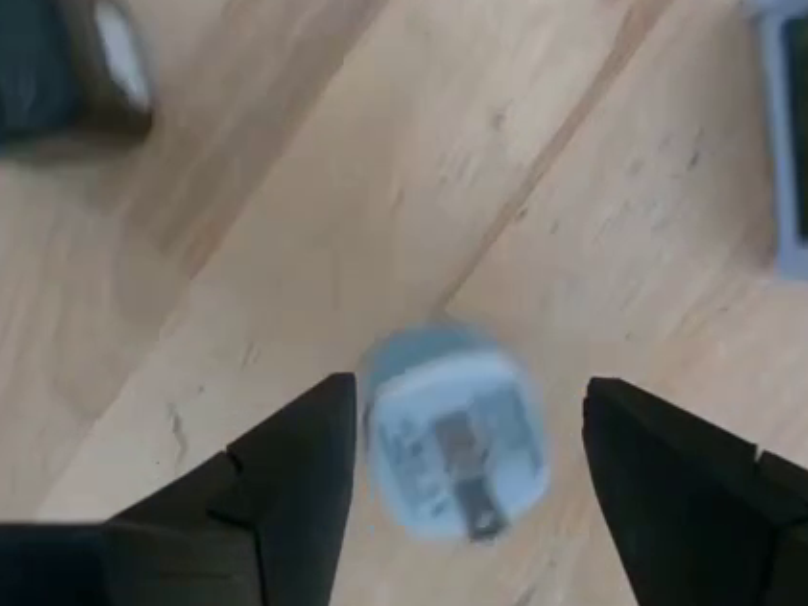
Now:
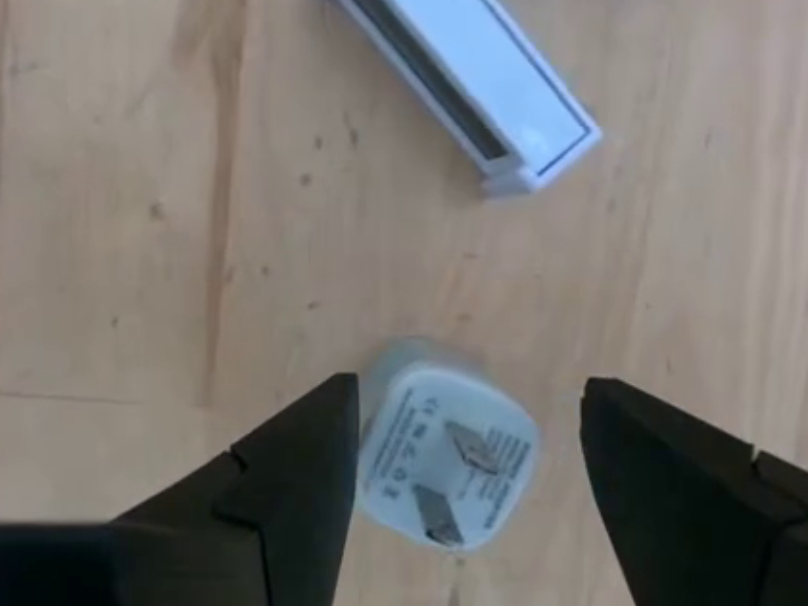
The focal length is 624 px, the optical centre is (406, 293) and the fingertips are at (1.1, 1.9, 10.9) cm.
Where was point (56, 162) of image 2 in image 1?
[435, 28]
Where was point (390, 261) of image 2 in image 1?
[658, 279]
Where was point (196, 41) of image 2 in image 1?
out of view
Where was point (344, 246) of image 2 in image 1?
[631, 243]
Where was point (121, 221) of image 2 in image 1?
[462, 115]
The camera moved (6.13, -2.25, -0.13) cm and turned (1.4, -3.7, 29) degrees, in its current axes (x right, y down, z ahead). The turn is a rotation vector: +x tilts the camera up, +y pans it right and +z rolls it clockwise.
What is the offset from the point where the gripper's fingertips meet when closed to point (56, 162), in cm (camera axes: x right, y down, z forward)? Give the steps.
Same point in image 1: (435, 28)
Lens distortion: small
Without the rotation = (435, 28) rotated by (-1.4, 3.7, -29) degrees = (346, 55)
Disparity in x = 346 - 56 = 290 px
Pixels from centre = 346 - 406 = -60 px
Depth = (focal length × move right - pixels from centre × move ahead) / disparity = (624 × 6.13 - (-60) × (-0.13)) / 290 = (3825.12 - 7.8) / 290 = 3817.32 / 290 = 13.2 cm
Right of the camera = (x - centre x) × depth / focal length = (56 - 406) × 13.2 / 624 = -7.4 cm
Down from the camera = (y - centre y) × depth / focal length = (162 - 293) × 13.2 / 624 = -2.8 cm
From the fingertips = (right, down, depth) - fingertips = (-7.4, -2.8, 13.2) - (1.1, 1.9, 10.9) = (-8.5, -4.7, 2.3) cm
Is that point where the fingertips would close? no
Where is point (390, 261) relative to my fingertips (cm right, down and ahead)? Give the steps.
Same point in image 1: (658, 279)
Lens distortion: small
Without the rotation = (658, 279) rotated by (-1.4, 3.7, -29) degrees = (668, 160)
Disparity in x = 668 - 390 = 278 px
Pixels from centre = 668 - 406 = 262 px
Depth = (focal length × move right - pixels from centre × move ahead) / disparity = (624 × 6.13 - 262 × (-0.13)) / 278 = (3825.12 - (-34.06)) / 278 = 3859.18 / 278 = 13.9 cm
Right of the camera = (x - centre x) × depth / focal length = (390 - 406) × 13.9 / 624 = -0.4 cm
Down from the camera = (y - centre y) × depth / focal length = (261 - 293) × 13.9 / 624 = -0.7 cm
From the fingertips = (right, down, depth) - fingertips = (-0.4, -0.7, 13.9) - (1.1, 1.9, 10.9) = (-1.5, -2.6, 3.0) cm
Is that point where the fingertips would close? no
